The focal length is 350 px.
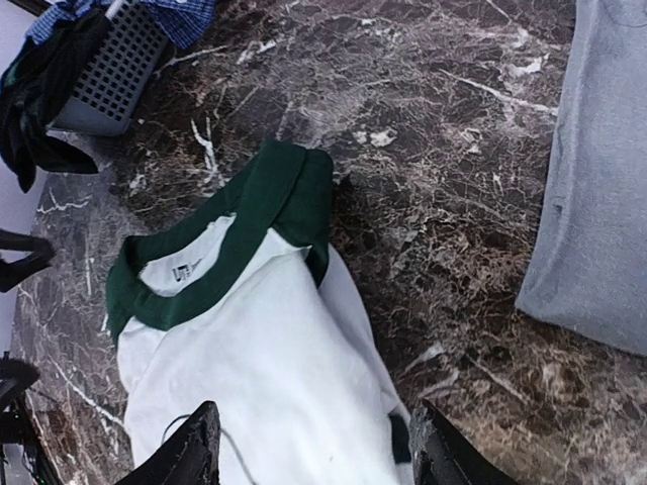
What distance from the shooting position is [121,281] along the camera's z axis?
26.0 centimetres

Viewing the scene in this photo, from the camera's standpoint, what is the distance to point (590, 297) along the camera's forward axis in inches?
3.77

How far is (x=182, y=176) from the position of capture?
291 mm

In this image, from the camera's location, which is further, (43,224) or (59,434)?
(43,224)

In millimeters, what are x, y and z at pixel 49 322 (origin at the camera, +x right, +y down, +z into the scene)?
(-393, 118, 399)

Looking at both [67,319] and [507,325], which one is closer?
[507,325]

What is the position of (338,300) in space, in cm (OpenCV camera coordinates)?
(1.1, 2.7, 16.0)

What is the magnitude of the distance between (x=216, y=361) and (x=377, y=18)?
26.3cm

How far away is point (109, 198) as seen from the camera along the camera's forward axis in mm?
357

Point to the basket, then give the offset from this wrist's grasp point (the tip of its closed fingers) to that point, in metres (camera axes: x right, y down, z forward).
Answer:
(112,71), offset (-0.228, -0.246, 0.218)

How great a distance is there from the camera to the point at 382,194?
196 millimetres

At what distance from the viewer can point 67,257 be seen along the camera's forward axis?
396 millimetres

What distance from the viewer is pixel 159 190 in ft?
0.998

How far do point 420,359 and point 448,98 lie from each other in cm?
15.1

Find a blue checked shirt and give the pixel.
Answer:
[162, 12]

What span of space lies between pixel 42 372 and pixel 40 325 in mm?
74

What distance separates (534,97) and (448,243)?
0.103 metres

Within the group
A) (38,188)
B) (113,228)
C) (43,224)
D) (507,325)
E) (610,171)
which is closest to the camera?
(610,171)

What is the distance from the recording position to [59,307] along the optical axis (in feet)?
1.268
